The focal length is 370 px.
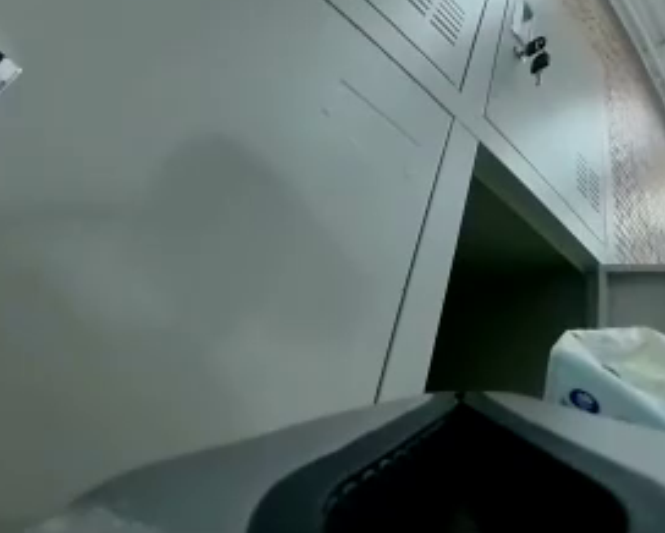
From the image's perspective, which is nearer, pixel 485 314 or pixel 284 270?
pixel 284 270

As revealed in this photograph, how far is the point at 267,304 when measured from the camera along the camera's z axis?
0.529 feet

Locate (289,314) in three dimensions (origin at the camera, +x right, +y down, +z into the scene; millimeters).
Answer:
(-19, 21, 166)

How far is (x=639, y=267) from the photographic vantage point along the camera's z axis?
1.046ft

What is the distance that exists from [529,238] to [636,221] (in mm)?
1884

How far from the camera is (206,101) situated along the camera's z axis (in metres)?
0.15

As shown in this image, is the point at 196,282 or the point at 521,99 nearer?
the point at 196,282

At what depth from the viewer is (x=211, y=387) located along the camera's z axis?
0.477ft

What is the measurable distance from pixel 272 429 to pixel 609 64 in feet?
9.48

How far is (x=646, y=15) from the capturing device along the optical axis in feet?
7.92

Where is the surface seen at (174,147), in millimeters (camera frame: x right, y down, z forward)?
(-66, -46, 147)

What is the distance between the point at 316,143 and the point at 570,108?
38.7 centimetres

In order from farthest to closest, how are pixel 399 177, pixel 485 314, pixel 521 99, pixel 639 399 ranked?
pixel 485 314 → pixel 521 99 → pixel 399 177 → pixel 639 399

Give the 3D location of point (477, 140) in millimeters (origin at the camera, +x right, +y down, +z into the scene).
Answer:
(109, -96, 255)

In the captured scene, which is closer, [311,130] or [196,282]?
[196,282]

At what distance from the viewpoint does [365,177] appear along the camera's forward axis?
0.640 feet

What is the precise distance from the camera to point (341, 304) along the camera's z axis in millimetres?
179

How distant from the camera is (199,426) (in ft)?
0.46

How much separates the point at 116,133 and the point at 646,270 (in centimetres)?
46.5

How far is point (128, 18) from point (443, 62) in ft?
0.70

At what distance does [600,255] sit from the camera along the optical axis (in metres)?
0.35

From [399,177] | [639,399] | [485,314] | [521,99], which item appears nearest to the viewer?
[639,399]

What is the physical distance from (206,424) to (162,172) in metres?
0.10
